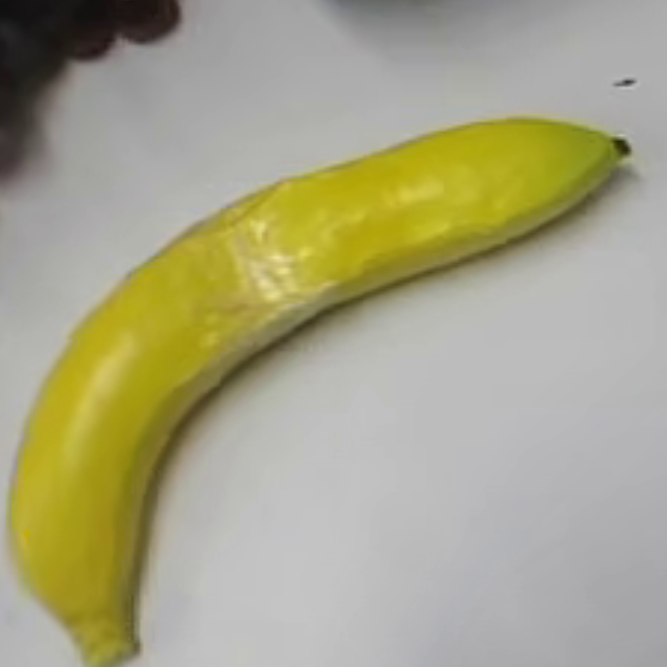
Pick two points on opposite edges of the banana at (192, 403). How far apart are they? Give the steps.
True span ≈ 15.4 cm
Endpoints: (22, 575), (469, 125)
Span in pixels = √((469 − 22)² + (575 − 125)²) = 634 px
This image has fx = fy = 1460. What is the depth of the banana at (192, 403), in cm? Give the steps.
Distance from the camera = focal length × true span ÷ span in pixels = 1460 × 15.4 ÷ 634 = 35.5 cm
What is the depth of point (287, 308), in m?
0.36
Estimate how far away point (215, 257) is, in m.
0.36
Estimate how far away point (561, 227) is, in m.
0.39
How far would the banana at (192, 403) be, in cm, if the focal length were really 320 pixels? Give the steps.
Distance from the camera = focal length × true span ÷ span in pixels = 320 × 15.4 ÷ 634 = 7.8 cm
